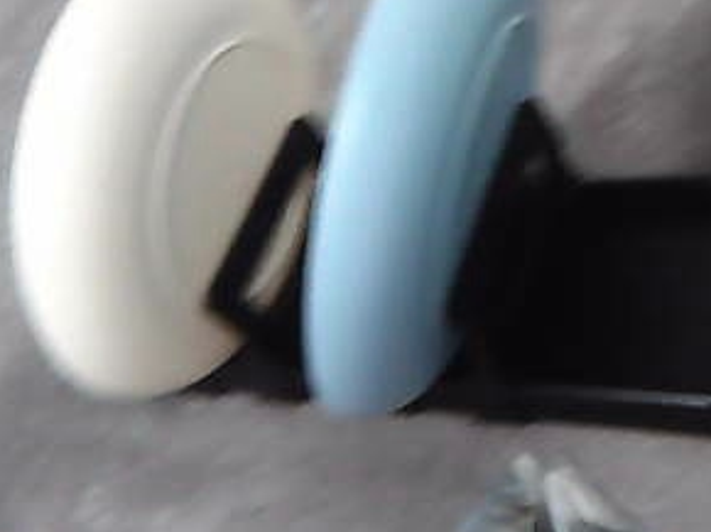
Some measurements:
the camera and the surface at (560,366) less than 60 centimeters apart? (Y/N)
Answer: Y
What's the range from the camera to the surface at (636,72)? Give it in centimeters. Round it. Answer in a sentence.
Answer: The range from the camera to the surface at (636,72) is 53 centimeters.
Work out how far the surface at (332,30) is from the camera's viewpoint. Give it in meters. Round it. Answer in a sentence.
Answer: The surface at (332,30) lies at roughly 0.69 meters from the camera.
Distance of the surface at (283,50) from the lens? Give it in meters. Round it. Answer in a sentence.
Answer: The camera sees the surface at (283,50) at a depth of 0.50 meters.
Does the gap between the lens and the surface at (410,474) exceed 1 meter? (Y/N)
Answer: N
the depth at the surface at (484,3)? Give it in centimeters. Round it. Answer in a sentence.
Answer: The camera sees the surface at (484,3) at a depth of 34 centimeters.
